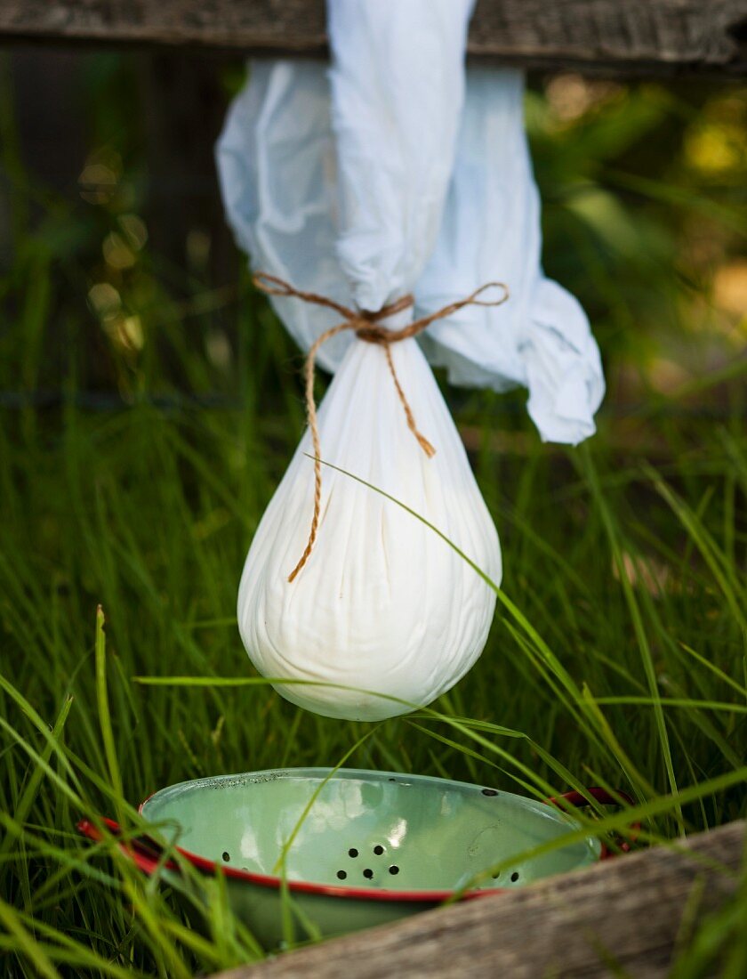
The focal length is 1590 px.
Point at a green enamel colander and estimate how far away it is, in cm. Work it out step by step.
Position in the image: (352, 843)
Endpoints: (82, 831), (598, 843)
Apparent size = sqrt((598 - 82)**2 + (843 - 831)**2) = 516 px
Actual size ~ 26.0 cm
Distance from the camera = focal length * actual size / apparent size = 1590 * 26.0 / 516 = 80.1 cm
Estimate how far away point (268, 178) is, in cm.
98.4
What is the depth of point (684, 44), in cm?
103.8
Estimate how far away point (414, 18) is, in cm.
86.6
